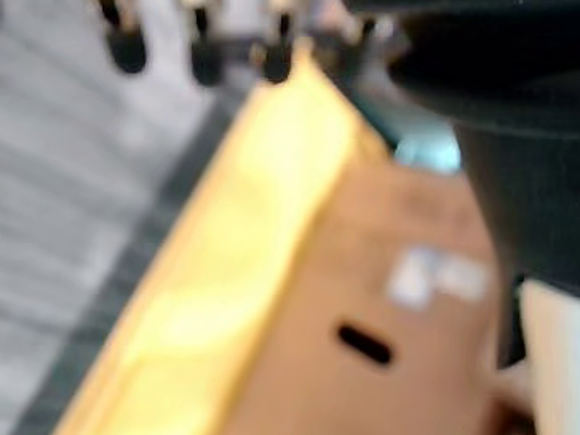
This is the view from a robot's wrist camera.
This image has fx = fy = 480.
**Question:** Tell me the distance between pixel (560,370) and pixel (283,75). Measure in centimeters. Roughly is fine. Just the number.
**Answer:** 12

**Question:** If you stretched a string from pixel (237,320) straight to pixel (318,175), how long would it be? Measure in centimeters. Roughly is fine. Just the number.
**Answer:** 21

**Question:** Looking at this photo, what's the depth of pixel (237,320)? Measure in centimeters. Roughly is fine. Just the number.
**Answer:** 59

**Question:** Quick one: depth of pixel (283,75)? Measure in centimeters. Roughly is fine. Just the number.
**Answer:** 18

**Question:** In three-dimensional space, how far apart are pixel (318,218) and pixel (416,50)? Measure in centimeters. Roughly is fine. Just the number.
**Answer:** 58

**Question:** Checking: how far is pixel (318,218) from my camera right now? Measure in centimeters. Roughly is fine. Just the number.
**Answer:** 65

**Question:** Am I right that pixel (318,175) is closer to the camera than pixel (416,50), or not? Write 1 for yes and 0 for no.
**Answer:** 0

